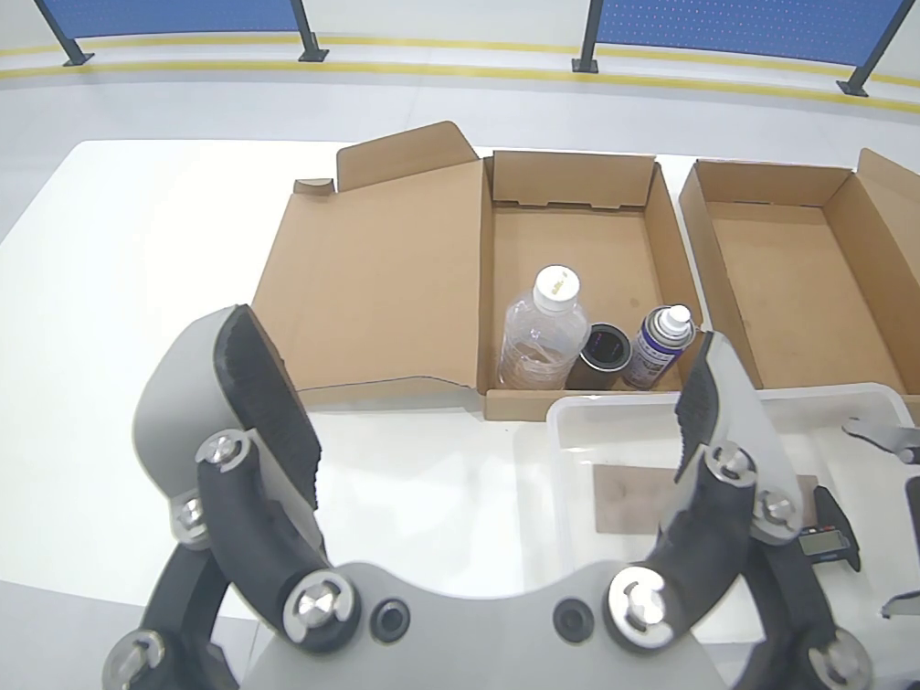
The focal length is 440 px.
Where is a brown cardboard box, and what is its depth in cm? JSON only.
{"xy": [391, 281], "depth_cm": 47.5}
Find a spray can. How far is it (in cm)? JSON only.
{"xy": [667, 331], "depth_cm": 37.0}
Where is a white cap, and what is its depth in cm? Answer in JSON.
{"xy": [557, 287], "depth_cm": 29.8}
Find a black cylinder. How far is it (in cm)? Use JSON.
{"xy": [606, 354], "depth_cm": 41.2}
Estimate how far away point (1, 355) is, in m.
0.47
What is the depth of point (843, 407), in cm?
36.8
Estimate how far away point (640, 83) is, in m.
2.21
